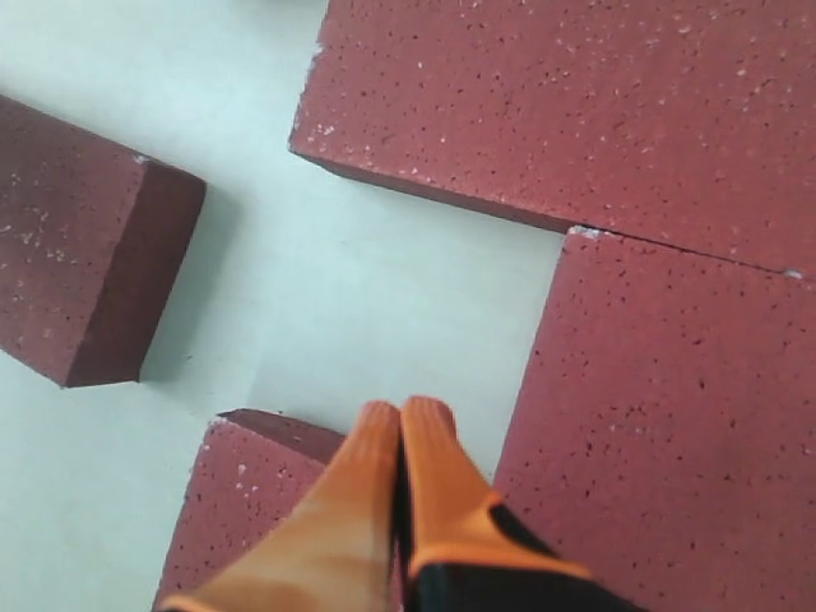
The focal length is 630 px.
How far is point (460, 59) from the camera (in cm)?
25.0
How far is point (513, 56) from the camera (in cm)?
24.2
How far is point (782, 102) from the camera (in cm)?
20.8
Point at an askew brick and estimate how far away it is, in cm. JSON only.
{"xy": [97, 217], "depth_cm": 30.5}
